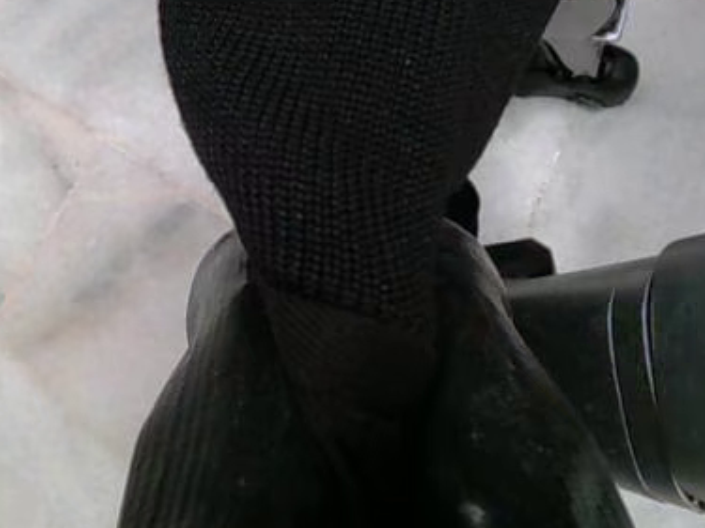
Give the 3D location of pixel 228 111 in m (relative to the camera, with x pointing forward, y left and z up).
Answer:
(0.061, 0.010, 0.013)

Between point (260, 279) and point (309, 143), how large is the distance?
0.040ft

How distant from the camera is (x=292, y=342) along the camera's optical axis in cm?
6.4

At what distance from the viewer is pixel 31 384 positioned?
2.526 feet

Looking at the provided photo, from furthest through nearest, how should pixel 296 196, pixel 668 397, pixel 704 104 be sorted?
pixel 704 104
pixel 668 397
pixel 296 196

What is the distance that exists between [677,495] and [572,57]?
0.52 m

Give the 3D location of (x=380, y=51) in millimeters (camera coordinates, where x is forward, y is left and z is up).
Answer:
(64, -2, 18)

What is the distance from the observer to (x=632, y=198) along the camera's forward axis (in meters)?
0.76

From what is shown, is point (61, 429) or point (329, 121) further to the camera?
point (61, 429)

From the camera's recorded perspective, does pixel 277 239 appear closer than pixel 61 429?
Yes

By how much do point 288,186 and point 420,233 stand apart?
0.01 metres

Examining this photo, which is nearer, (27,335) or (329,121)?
(329,121)

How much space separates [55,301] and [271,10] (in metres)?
0.77

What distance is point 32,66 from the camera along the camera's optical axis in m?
0.78

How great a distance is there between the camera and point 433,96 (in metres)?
0.07

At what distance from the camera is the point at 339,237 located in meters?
0.06

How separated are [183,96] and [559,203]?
729 millimetres

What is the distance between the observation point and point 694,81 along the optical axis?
30.16 inches

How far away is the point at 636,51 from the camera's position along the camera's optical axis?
767mm

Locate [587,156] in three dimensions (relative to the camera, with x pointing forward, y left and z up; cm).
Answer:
(76.1, -22.8, 10.6)

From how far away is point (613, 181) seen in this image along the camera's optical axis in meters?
0.76

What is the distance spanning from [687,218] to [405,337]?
2.523 feet

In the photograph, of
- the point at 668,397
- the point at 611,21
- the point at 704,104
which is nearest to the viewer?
the point at 668,397
